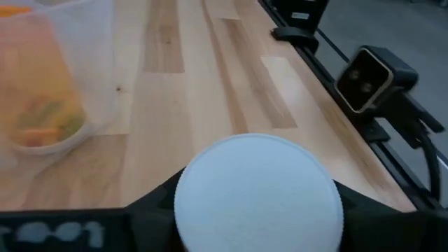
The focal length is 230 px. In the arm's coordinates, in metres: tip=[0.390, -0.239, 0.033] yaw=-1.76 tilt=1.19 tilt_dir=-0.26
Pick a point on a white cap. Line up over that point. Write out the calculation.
White cap: pixel (258, 194)
Going straight down, the gripper lands at: (230, 210)
Error right in the picture ≈ -0.007 m, ignoring height (the point only appears right of the landing spot because of the viewpoint)
Error up in the picture ≈ -0.036 m, ignoring height (the point only appears above the landing spot because of the viewpoint)
Picture right, in the arm's axes = (cos(yaw), sin(yaw)) = (cos(-1.76), sin(-1.76)) = (-0.188, -0.982)
Picture up, in the arm's axes = (-sin(yaw), cos(yaw)) = (0.982, -0.188)
Move = error right · picture right + error up · picture up = -0.007 · (-0.188, -0.982) + (-0.036) · (0.982, -0.188) = (-0.034, 0.014) m
New position = tip + move = (0.390, -0.239) + (-0.034, 0.014) = (0.356, -0.225) m
Length of the move = √((-0.034)² + 0.014²) = 0.037 m
Already lined up (within 0.02 m)? 0.037 ≥ 0.02, so no
